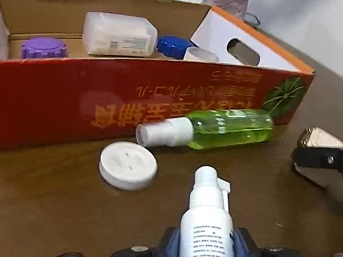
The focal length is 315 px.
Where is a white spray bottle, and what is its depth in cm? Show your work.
Pixel: (207, 256)
Edges: (179, 244), (233, 244)
Apparent size = 233 − 179 = 54 px
True size ≈ 2.3 cm
Depth = focal length × true size ÷ apparent size = 315 × 2.3 ÷ 54 = 13.4 cm
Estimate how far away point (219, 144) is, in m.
0.270
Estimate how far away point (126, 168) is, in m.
0.209
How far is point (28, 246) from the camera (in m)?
0.148
